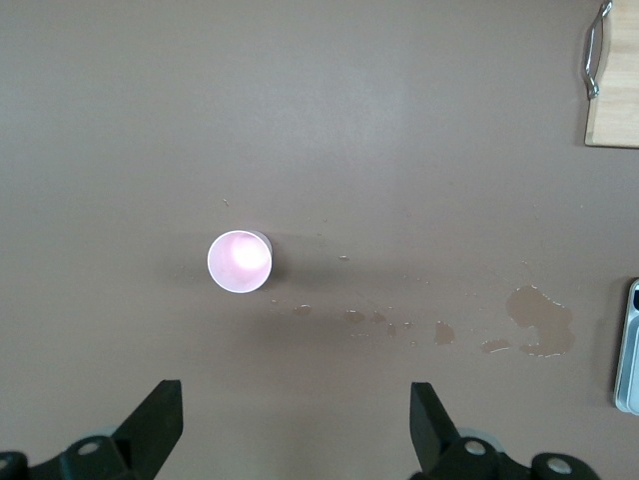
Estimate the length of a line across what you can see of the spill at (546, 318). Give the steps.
Real size ≈ 7.2 cm
Edges: (522, 327), (569, 311)
Apparent size = √((569 − 522)² + (327 − 311)²) = 50 px
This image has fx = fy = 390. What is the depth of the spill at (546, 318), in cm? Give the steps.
Depth = focal length × real size ÷ apparent size = 390 × 7.2 ÷ 50 = 56.2 cm
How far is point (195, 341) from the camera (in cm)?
56.1
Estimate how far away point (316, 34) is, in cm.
49.5
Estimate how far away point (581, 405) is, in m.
0.579
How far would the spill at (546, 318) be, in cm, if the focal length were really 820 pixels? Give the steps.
Depth = focal length × real size ÷ apparent size = 820 × 7.2 ÷ 50 = 118.1 cm
